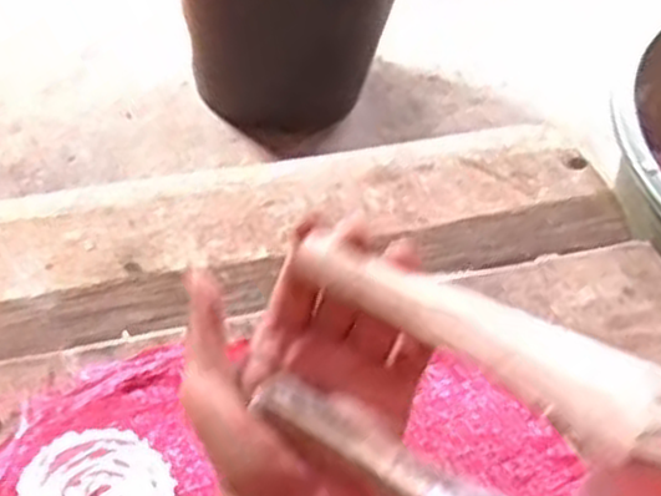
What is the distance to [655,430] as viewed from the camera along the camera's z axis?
1.068ft

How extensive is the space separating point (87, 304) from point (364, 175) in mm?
222

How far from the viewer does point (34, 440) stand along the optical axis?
0.517 m

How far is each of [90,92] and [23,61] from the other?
11.7 cm

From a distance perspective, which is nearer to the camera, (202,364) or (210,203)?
(202,364)

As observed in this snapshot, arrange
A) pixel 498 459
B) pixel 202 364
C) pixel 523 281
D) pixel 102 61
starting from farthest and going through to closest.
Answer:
1. pixel 102 61
2. pixel 523 281
3. pixel 498 459
4. pixel 202 364

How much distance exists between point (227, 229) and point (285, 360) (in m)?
0.238

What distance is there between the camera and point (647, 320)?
25.13 inches

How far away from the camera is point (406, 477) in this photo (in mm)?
385

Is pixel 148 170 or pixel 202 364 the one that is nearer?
pixel 202 364

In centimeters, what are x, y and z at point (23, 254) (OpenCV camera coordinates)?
(-19.7, 0.4, 62.6)

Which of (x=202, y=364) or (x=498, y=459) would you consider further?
(x=498, y=459)

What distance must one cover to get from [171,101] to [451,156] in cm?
61.6

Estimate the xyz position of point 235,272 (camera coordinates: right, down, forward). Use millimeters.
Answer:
(-61, 16, 636)

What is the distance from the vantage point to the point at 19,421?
531mm

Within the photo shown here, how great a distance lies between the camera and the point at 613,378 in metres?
0.346

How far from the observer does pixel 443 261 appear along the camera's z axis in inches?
26.70

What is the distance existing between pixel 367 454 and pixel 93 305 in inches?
10.83

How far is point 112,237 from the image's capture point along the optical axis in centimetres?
64.4

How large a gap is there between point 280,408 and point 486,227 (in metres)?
0.328

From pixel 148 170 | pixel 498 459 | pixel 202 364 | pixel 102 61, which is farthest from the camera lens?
pixel 102 61

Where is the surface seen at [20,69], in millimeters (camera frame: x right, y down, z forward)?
(-407, -233, 1301)

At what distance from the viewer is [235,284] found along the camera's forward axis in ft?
2.088
